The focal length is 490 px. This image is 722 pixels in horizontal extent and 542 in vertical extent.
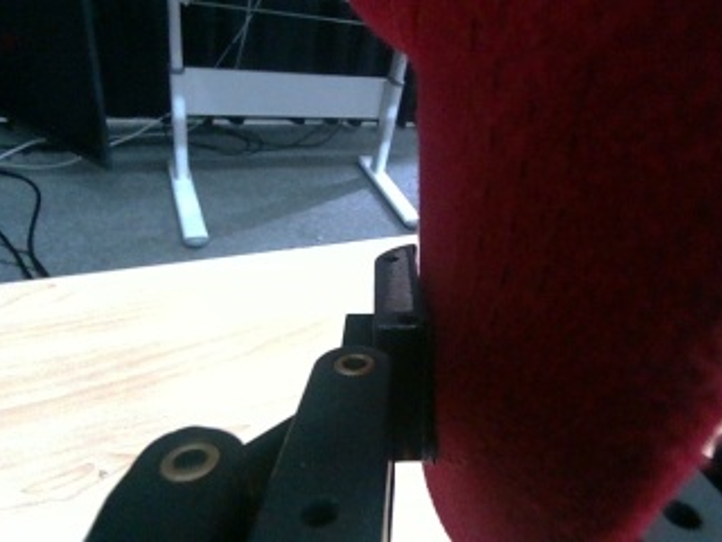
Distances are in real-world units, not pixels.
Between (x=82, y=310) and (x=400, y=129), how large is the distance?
222.0cm

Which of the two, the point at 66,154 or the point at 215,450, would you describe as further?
the point at 66,154

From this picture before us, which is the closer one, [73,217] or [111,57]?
[73,217]

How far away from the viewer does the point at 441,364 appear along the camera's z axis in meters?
0.085

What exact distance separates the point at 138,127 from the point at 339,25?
84.3cm

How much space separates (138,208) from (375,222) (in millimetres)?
754

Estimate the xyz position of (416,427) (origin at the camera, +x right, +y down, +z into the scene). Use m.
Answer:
(0.010, 0.028, 0.087)

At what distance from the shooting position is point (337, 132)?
228.8 cm

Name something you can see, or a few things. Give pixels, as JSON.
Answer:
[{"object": "red cloth", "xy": [608, 260]}]

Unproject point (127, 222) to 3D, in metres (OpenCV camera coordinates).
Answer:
(-0.687, -0.143, 1.478)

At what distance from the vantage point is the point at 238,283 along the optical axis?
470mm

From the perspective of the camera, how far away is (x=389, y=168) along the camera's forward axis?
2080mm

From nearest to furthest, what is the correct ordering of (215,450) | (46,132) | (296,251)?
1. (215,450)
2. (296,251)
3. (46,132)

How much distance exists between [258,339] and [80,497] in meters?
0.165

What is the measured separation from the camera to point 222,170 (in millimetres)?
1803

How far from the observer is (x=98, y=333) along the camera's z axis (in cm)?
39.4

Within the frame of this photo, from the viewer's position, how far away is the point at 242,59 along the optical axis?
1.724 metres

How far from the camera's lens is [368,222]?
1.696 metres
